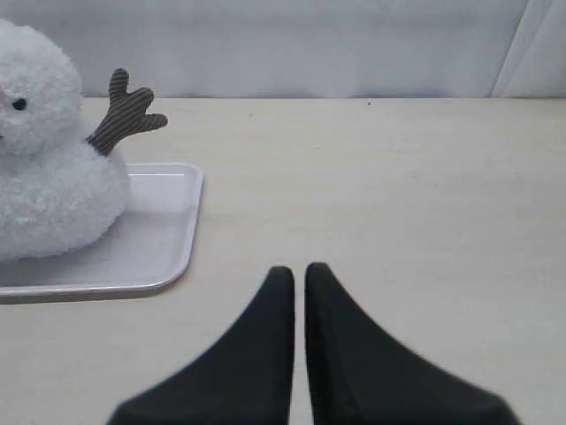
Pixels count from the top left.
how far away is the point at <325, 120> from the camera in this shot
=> roughly 63.6 cm
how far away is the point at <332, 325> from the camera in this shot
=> roughly 8.3 cm
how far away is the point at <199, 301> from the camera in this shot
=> roughly 35.1 cm
